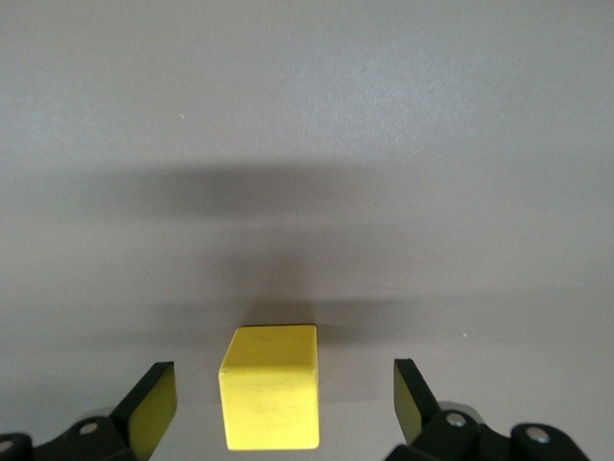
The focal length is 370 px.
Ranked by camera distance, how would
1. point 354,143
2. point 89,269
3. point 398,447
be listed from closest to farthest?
point 398,447
point 354,143
point 89,269

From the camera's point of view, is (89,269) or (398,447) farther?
(89,269)

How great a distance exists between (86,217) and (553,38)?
0.27m

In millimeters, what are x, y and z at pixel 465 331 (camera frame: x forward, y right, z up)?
(227, 96, -61)

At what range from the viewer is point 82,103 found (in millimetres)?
203

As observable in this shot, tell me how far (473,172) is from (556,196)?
5.0 centimetres

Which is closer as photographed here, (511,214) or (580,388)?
(511,214)

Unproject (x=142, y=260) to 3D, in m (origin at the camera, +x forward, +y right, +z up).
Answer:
(0.223, -0.101, -0.017)

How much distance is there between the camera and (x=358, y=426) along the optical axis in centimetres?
24.5

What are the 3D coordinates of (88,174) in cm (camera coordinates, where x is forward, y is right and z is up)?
(21.2, -12.7, 3.3)

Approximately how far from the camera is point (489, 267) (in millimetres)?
217

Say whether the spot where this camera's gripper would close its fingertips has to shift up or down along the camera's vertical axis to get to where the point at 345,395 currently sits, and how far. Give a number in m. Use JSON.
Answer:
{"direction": "down", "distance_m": 0.046}

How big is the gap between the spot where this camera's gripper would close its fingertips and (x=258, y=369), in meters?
0.03

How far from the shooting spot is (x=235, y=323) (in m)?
0.23

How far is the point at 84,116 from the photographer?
204 mm

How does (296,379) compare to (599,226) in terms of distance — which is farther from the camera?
(599,226)

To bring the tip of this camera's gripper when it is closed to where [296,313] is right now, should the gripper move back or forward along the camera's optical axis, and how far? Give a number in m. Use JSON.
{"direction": "forward", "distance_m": 0.065}

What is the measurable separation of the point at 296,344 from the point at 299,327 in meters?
0.02

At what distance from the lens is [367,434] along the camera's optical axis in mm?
246

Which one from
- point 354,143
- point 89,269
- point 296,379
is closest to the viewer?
point 296,379

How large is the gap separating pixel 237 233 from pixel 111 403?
0.15 metres

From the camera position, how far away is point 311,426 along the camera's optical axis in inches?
7.46

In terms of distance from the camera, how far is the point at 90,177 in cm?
21.2

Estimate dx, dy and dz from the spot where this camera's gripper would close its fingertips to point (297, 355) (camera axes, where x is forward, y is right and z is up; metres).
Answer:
(0.031, 0.005, -0.005)

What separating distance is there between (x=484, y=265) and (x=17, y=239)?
28.0cm

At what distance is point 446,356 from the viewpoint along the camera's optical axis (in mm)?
232
